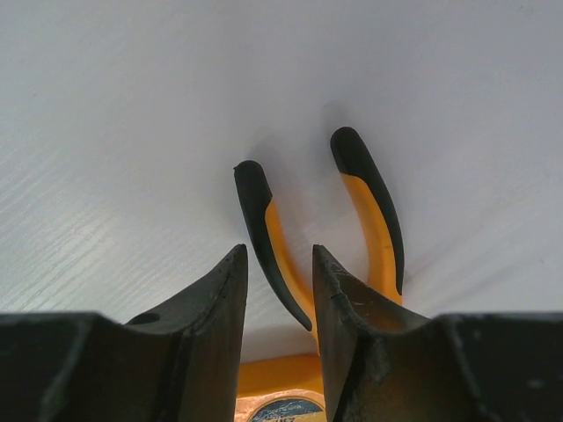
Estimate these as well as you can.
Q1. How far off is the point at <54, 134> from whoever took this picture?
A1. 5.4 inches

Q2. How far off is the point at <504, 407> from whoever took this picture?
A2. 1.1 inches

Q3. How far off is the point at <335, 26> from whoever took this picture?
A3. 5.4 inches

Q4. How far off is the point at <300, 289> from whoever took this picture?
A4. 6.0 inches

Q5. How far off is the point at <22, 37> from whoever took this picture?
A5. 5.0 inches

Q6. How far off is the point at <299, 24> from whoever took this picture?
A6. 5.3 inches

